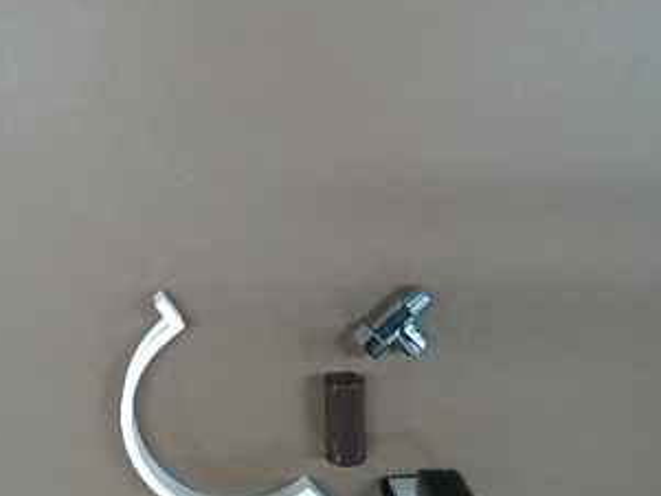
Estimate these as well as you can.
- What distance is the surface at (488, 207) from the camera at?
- Somewhere near 63.0 centimetres.
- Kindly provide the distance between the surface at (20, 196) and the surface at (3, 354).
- 11.5 centimetres or so.
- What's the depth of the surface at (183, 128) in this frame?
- Somewhere near 58.3 centimetres.
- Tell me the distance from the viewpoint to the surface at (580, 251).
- It's roughly 64.7 centimetres from the lens.
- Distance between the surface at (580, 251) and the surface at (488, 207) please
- Best guess: 7.7 centimetres.
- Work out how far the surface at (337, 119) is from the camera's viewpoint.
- Close to 60.0 centimetres.
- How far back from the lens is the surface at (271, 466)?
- Roughly 63.5 centimetres.
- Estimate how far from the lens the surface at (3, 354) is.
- 58.8 centimetres.
